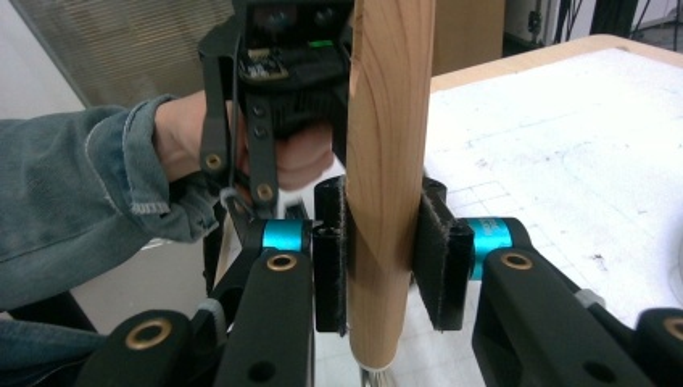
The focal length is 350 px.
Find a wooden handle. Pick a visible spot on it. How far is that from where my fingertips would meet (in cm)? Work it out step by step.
Where the fingertips would meet: at (369, 213), depth ≈ 11.2 cm
Wooden handle: at (392, 21), depth ≈ 7.3 cm
Forward = object depth - fingertip depth = 7.3 - 11.2 = -3.9 cm
Right of the fingertips ≈ 0.2 cm
Down from the fingertips ≈ -4.2 cm
Straight-line distance = sqrt(forward^2 + right^2 + down^2) = sqrt((-3.9)^2 + 0.2^2 + (-4.2)^2) = 5.7 cm
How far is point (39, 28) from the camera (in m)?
2.142
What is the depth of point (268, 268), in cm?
6.9
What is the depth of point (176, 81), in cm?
242.7
